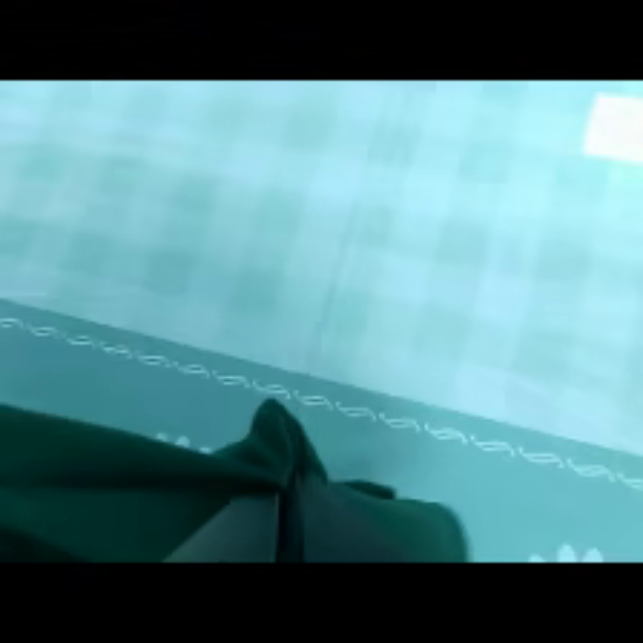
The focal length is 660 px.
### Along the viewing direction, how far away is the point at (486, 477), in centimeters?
51.5

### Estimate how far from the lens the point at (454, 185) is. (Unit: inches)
23.0

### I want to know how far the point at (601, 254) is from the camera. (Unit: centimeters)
55.0

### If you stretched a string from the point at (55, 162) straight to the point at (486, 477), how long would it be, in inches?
19.5

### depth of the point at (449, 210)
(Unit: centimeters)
57.9

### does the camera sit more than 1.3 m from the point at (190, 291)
No.

